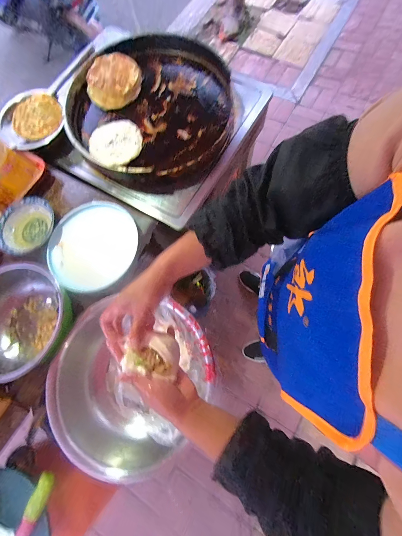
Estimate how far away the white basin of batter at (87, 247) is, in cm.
70.3
